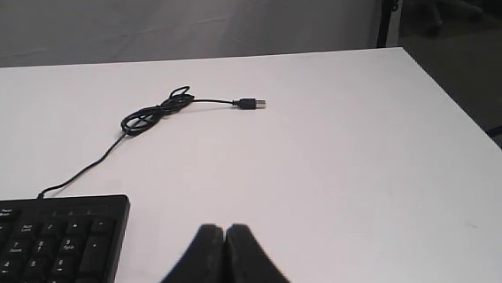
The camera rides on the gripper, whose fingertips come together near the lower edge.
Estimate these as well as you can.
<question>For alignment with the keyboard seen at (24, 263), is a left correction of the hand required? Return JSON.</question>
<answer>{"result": true}</answer>
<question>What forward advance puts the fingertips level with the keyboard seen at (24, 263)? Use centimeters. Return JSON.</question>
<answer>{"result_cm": 16.9}</answer>
